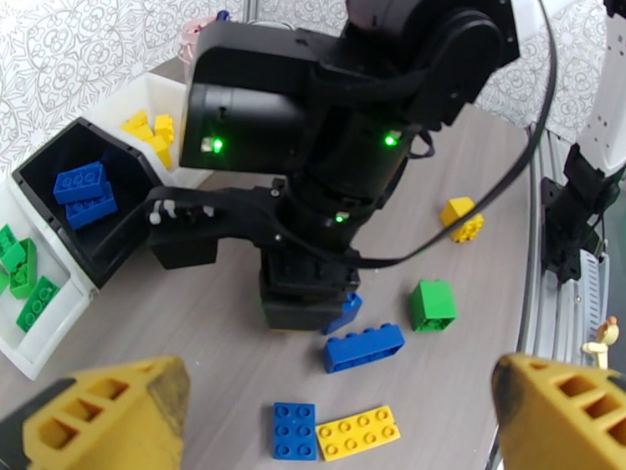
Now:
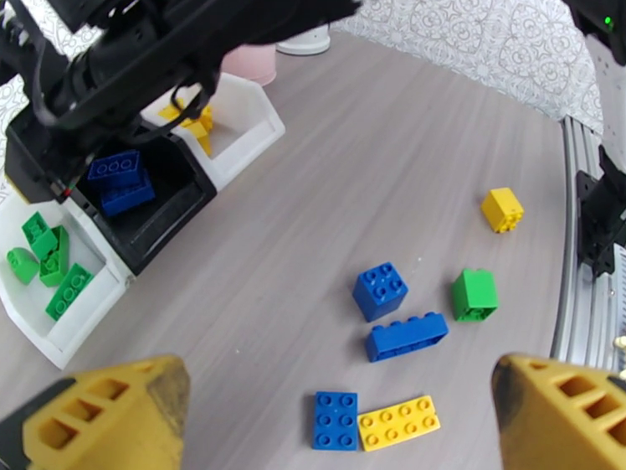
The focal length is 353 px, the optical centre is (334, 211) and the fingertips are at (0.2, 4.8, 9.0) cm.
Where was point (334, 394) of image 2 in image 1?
[291, 405]
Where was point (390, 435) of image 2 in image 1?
[349, 445]
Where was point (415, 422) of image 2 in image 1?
[374, 432]
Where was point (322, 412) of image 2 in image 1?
[280, 423]
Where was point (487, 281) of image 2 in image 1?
[445, 292]
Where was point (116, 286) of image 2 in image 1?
[81, 298]
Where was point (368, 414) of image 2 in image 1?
[327, 424]
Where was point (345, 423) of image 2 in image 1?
[303, 433]
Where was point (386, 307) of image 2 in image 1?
[341, 319]
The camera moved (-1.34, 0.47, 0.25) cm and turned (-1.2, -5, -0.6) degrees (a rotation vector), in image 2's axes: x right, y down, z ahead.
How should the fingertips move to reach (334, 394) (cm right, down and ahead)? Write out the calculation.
In image 1: (291, 405)
Lens distortion: too large to triangulate
Estimated depth ~ 23.7 cm
Right of the camera ~ 0.0 cm
Down from the camera ~ 13.7 cm
From the fingertips = (right, down, depth) - fingertips = (0.0, 13.7, 23.7) - (0.2, 4.8, 9.0) = (-0.2, 8.9, 14.7) cm
Between the fingers? no
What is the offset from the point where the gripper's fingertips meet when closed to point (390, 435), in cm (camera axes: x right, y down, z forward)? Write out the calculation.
In image 1: (349, 445)
Lens distortion: too large to triangulate
Estimated depth ~ 22.5 cm
Right of the camera ~ 4.3 cm
Down from the camera ~ 17.2 cm
From the fingertips = (right, down, depth) - fingertips = (4.3, 17.2, 22.5) - (0.2, 4.8, 9.0) = (4.1, 12.4, 13.5) cm
Between the fingers? no
